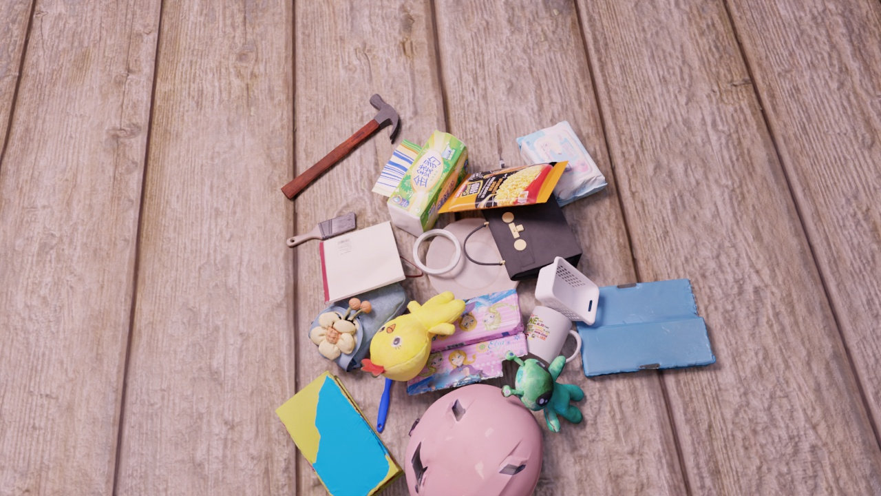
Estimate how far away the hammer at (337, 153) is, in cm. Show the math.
Edge pixels: (385, 102), (290, 199)
Physical size across the line of sight: about 29.1 cm
Size in pixels = sqrt((385 - 290)^2 + (199 - 102)^2) = 136 px
Focal length: about 630 px
Distance = focal length * physical size / size in pixels = 630 * 29.1 / 136 = 134.8 cm
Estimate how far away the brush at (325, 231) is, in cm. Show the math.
Edge pixels: (285, 243), (355, 219)
Physical size across the line of sight: about 15.1 cm
Size in pixels = sqrt((355 - 285)^2 + (243 - 219)^2) = 74 px
Distance = focal length * physical size / size in pixels = 630 * 15.1 / 74 = 128.6 cm
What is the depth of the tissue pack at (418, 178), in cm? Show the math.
Edge pixels: (450, 134), (393, 224)
Physical size across the line of sight: about 21.4 cm
Size in pixels = sqrt((450 - 393)^2 + (224 - 134)^2) = 107 px
Distance = focal length * physical size / size in pixels = 630 * 21.4 / 107 = 126.0 cm
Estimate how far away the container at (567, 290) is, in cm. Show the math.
Edge pixels: (538, 273), (597, 305)
Physical size across the line of sight: about 12.1 cm
Size in pixels = sqrt((597 - 538)^2 + (305 - 273)^2) = 67 px
Distance = focal length * physical size / size in pixels = 630 * 12.1 / 67 = 113.8 cm
